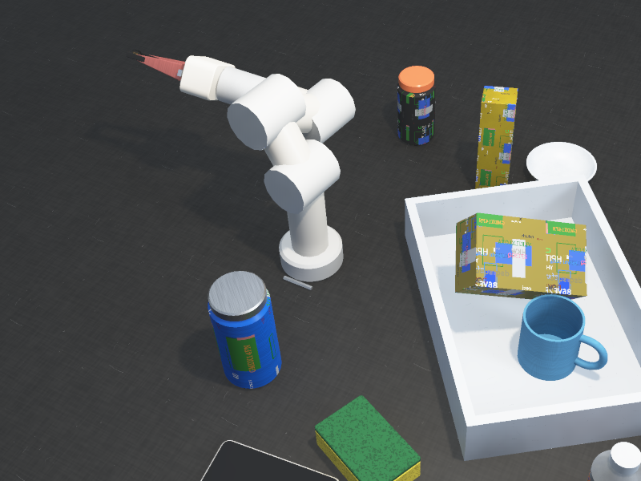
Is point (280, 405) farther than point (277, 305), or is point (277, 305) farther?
point (277, 305)

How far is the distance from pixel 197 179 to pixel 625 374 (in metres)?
0.719

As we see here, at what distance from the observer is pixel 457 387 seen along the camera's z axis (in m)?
1.021

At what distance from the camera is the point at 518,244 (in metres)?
1.085

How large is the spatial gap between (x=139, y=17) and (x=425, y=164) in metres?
0.738

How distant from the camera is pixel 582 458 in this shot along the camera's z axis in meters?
1.028

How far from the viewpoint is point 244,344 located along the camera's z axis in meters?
1.058

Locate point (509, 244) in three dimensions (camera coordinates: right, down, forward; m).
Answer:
(0.233, 0.005, 1.081)

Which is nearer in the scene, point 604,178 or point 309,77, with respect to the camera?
point 604,178

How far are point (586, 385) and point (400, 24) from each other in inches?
34.25

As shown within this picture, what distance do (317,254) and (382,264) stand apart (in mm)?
99

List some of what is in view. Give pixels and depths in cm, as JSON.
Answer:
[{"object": "bowl", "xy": [560, 161], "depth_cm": 138.4}, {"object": "jar", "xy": [416, 105], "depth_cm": 137.8}, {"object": "mug", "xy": [554, 325], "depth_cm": 113.3}, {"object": "box", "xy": [495, 136], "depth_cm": 126.5}]

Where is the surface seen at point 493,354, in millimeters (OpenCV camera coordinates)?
(224, 148, 1137)

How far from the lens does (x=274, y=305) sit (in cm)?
122.7

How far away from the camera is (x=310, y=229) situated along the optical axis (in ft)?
3.938

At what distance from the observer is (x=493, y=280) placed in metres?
1.067

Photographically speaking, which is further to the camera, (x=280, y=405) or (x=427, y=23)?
(x=427, y=23)

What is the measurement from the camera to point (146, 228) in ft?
4.447
